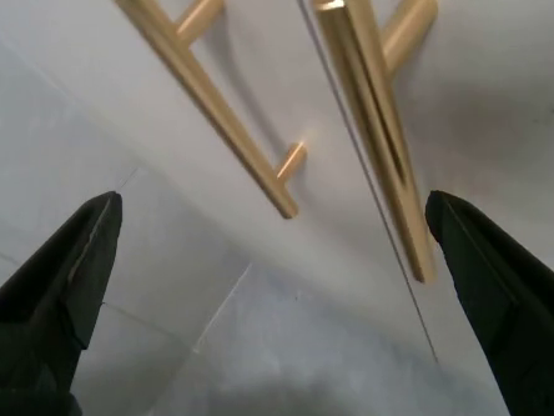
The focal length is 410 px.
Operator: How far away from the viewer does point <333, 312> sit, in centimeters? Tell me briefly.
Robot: The distance between the lens and point <333, 312> is 78.7 centimeters.
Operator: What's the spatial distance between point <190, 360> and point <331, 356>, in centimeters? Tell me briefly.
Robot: The direct distance between point <190, 360> and point <331, 356> works out to 30.7 centimeters.
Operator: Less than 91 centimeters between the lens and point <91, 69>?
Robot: yep
